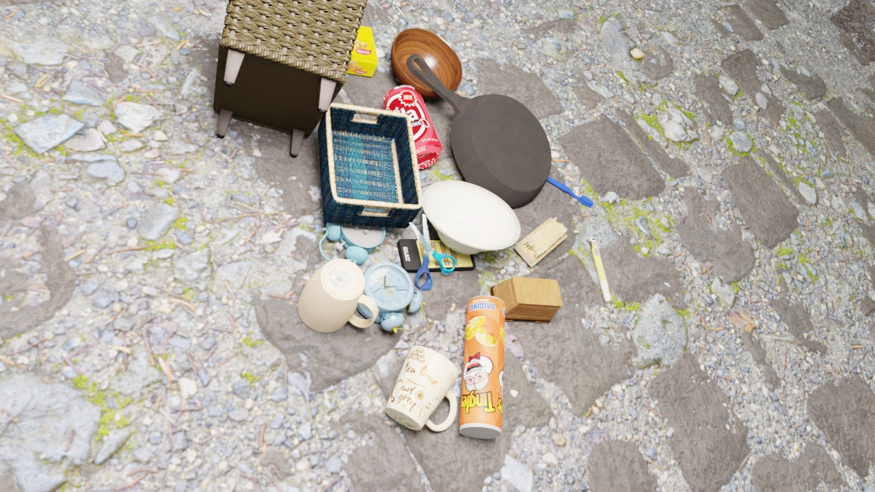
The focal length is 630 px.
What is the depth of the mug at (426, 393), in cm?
91.0
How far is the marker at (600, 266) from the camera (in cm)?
119.5
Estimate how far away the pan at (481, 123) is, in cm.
116.4
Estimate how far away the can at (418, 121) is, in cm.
112.7
